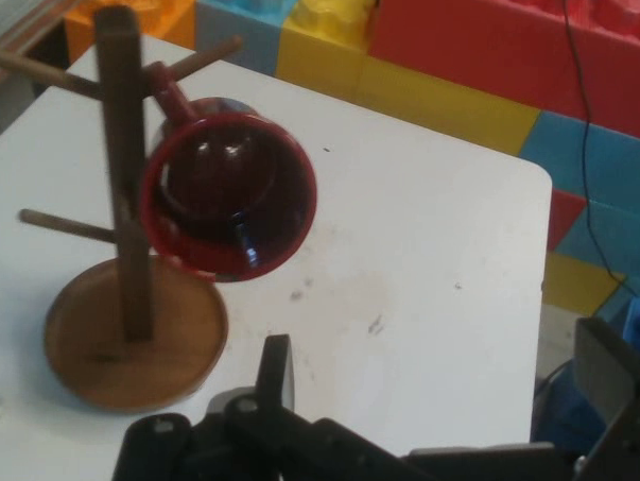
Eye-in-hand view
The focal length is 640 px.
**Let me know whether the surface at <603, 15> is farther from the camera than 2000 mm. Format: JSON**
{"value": false}

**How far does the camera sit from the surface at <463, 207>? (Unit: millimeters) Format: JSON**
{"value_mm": 725}

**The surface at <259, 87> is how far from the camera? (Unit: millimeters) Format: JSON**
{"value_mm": 802}

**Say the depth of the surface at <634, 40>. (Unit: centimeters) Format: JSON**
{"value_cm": 94.0}

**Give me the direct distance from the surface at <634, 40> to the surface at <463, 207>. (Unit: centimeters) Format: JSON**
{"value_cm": 44.4}

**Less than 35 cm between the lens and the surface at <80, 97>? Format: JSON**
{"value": false}

